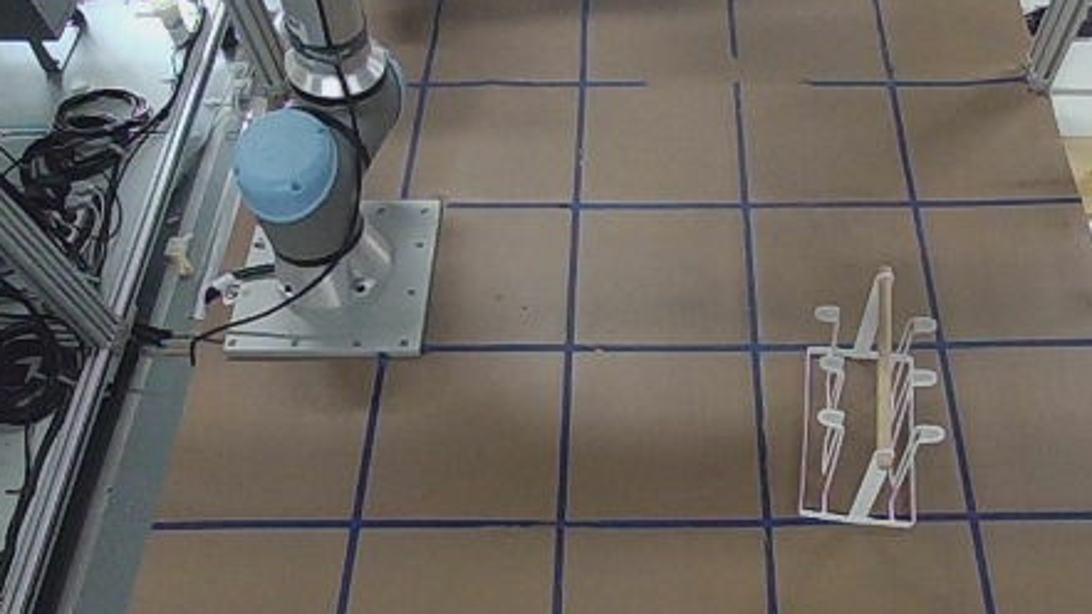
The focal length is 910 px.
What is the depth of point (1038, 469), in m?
1.090
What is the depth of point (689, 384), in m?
1.154
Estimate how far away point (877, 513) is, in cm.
106.2
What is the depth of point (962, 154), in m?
1.344
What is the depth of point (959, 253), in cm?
125.4
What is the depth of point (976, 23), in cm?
148.7
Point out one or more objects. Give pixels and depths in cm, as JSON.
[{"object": "white wire cup rack", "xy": [860, 412], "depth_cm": 112.4}, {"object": "black coiled cable bundle", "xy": [13, 375], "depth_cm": 198.5}]
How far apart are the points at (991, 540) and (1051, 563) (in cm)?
6.7
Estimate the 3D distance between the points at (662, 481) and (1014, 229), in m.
0.618
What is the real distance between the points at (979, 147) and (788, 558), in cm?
71.4
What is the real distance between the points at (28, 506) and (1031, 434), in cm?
181.3
